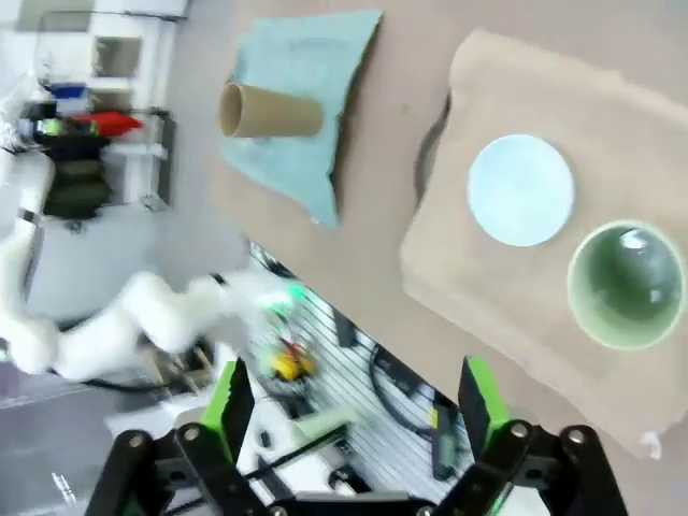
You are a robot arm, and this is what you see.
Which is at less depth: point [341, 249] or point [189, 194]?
point [341, 249]
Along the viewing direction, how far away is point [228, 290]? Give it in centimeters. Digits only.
92
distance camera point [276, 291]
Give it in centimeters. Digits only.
100
